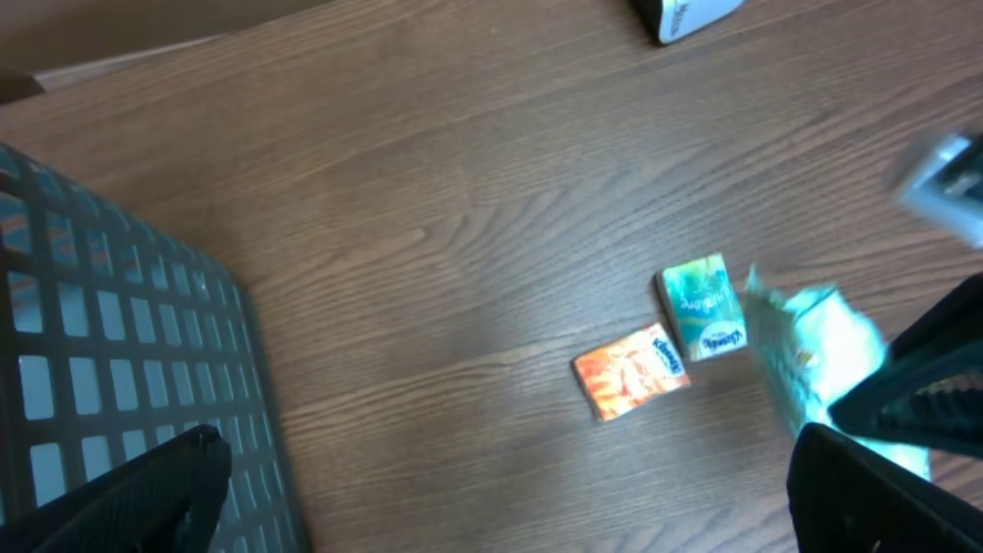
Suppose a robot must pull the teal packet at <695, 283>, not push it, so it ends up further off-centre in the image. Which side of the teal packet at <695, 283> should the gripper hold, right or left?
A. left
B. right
B. right

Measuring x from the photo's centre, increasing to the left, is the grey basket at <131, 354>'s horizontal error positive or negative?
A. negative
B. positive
B. positive

